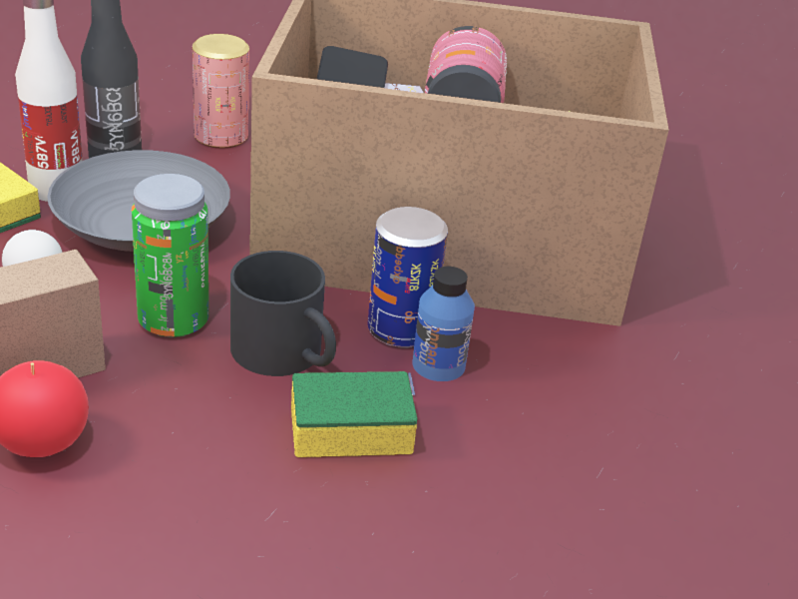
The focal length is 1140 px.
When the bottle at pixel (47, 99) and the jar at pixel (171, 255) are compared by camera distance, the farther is the bottle.
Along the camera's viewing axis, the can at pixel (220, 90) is 1337 millimetres out.
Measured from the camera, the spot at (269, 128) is 1071 millimetres away.
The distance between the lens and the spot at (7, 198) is 1183 millimetres.
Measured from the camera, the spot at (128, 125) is 1268 millimetres away.
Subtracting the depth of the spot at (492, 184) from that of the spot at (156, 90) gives 420 millimetres.
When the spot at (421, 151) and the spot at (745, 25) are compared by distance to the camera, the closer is the spot at (421, 151).
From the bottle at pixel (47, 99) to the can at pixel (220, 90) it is 221 millimetres.
